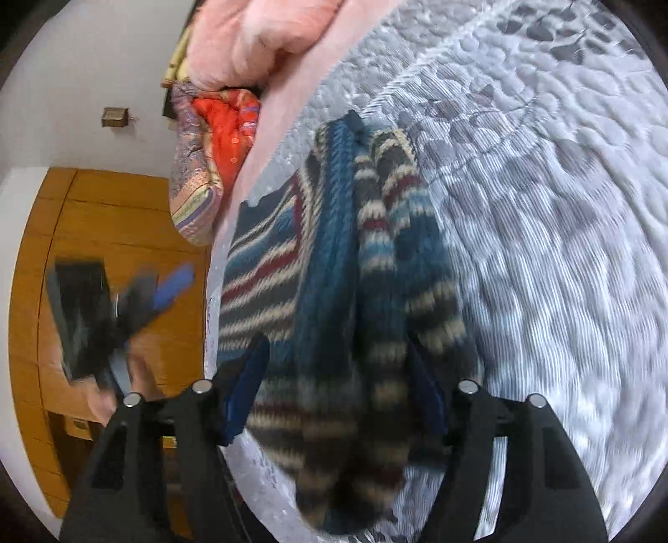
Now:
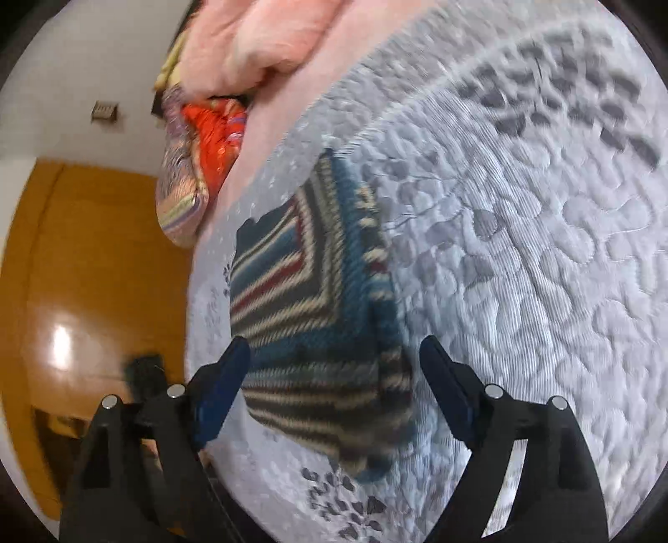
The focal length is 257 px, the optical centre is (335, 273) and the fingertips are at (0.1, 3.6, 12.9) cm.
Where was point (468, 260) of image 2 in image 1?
[561, 203]
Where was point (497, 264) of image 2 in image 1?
[599, 205]
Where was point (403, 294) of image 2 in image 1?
[476, 257]
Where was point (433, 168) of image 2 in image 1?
[491, 102]
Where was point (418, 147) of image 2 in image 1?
[465, 84]
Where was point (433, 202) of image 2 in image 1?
[500, 137]
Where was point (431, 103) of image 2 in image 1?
[472, 40]
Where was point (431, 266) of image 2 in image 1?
[512, 215]
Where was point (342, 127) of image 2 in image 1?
[368, 81]
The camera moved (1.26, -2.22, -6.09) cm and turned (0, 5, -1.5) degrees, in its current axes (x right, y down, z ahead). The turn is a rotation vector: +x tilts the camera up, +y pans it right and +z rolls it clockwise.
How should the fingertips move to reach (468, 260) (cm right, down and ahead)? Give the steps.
Match in image 1: (561, 203)
Lens distortion: too large to triangulate
Depth ≈ 15.1 cm
Right of the camera ≈ 8.6 cm
Down from the camera ≈ -0.8 cm
From the fingertips = (right, down, depth) - fingertips = (8.6, -0.8, 15.1) - (0.1, 3.6, 12.9) = (8.5, -4.4, 2.2) cm
Would closing now pinch that exact spot? no
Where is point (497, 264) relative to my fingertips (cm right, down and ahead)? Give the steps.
Match in image 1: (599, 205)
Lens distortion: too large to triangulate
Depth ≈ 13.5 cm
Right of the camera ≈ 9.9 cm
Down from the camera ≈ -0.6 cm
From the fingertips = (right, down, depth) - fingertips = (9.9, -0.6, 13.5) - (0.1, 3.6, 12.9) = (9.8, -4.2, 0.6) cm
Would closing now pinch that exact spot? no
